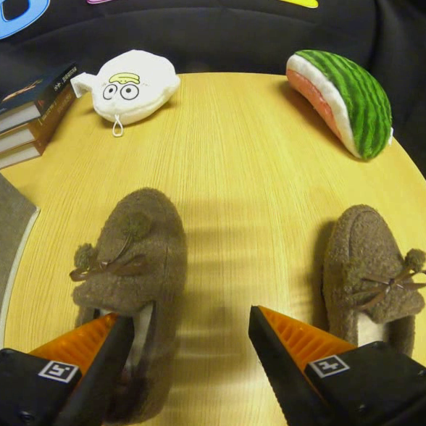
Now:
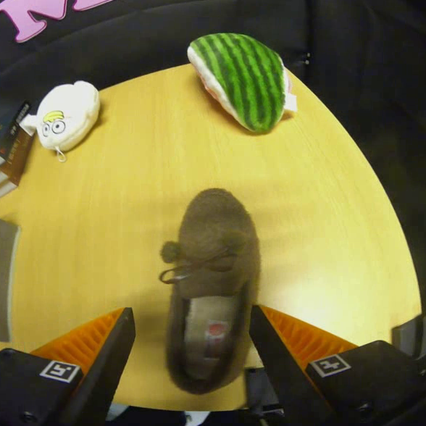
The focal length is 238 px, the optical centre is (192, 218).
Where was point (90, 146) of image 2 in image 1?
[157, 127]
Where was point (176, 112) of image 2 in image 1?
[270, 116]
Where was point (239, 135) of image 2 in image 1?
[342, 156]
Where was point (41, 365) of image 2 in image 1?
on the gripper
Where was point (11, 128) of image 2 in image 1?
[55, 84]
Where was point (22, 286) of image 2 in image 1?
[26, 293]
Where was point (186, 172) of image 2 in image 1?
[300, 181]
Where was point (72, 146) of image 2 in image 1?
[134, 121]
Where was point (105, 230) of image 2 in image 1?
[194, 233]
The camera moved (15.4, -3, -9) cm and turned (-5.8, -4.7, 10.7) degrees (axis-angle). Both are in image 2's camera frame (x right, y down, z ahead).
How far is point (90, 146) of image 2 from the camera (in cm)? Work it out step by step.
In image 1: (157, 127)
Lens distortion: too large to triangulate
Depth ≈ 44.7 cm
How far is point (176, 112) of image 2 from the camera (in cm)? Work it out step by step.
In image 1: (270, 116)
Lens distortion: too large to triangulate
Depth ≈ 42.4 cm
